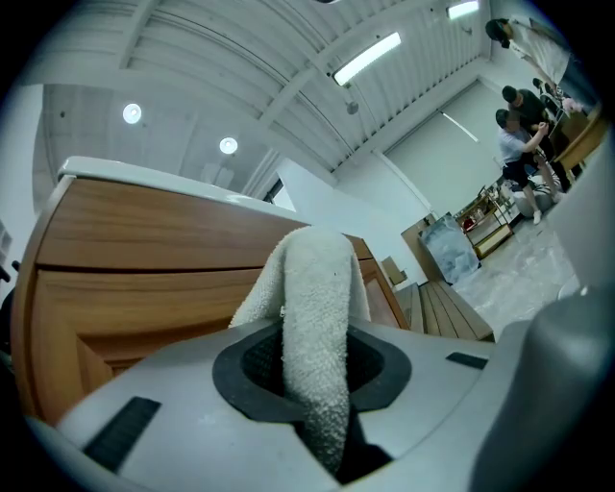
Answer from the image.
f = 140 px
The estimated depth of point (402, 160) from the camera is 8.1 ft.
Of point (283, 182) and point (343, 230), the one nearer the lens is point (343, 230).
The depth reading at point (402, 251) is 7.7 ft.
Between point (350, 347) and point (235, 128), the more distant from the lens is point (235, 128).
